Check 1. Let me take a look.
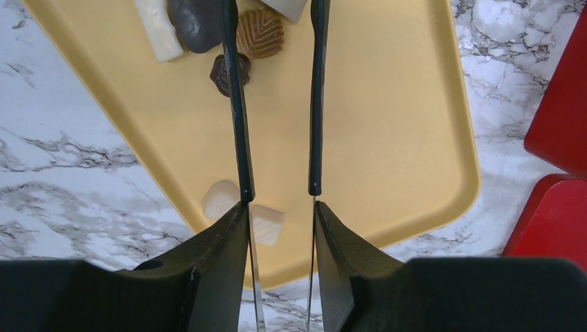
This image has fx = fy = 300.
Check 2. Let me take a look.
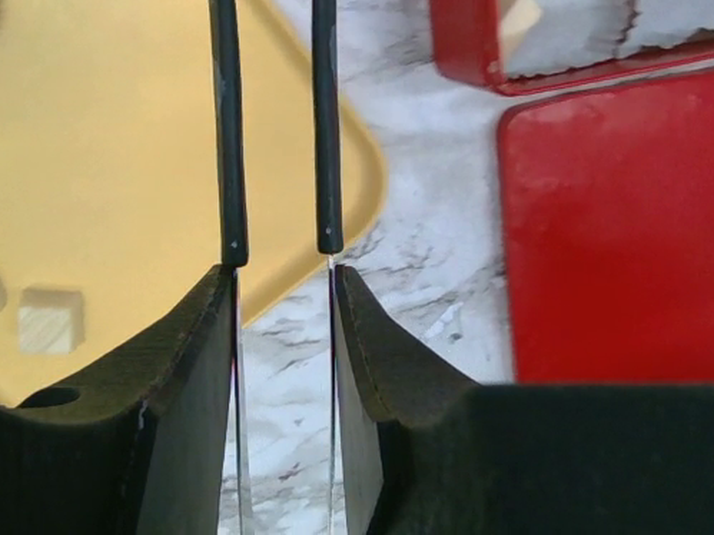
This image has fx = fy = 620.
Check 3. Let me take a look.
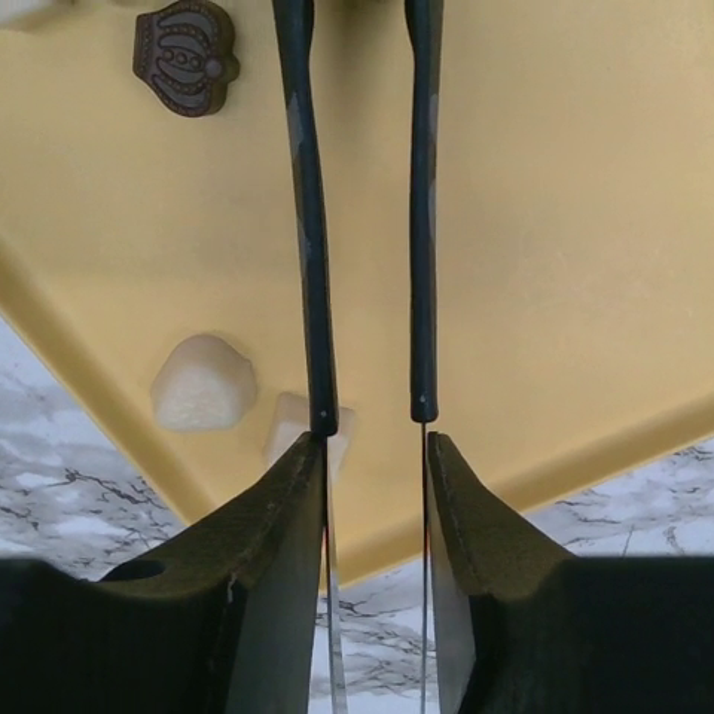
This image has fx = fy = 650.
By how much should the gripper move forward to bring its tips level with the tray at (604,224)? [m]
0.076 m
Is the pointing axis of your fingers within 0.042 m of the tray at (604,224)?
Nope
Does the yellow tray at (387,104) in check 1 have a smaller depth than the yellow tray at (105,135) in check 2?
Yep
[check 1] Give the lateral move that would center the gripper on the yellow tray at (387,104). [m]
Right by 0.072 m
